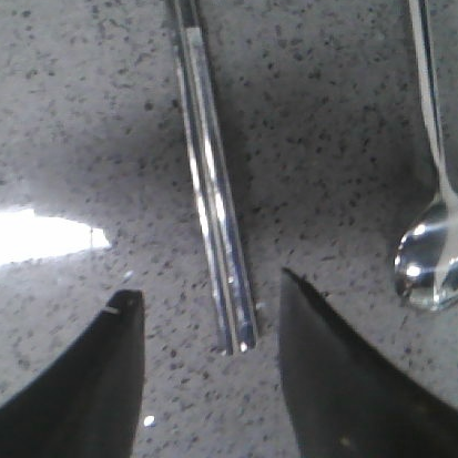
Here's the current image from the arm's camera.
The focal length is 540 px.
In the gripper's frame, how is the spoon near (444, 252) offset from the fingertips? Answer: right: 3.3 inches; down: 1.0 inches; forward: 3.2 inches
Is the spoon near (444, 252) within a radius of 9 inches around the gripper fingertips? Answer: yes
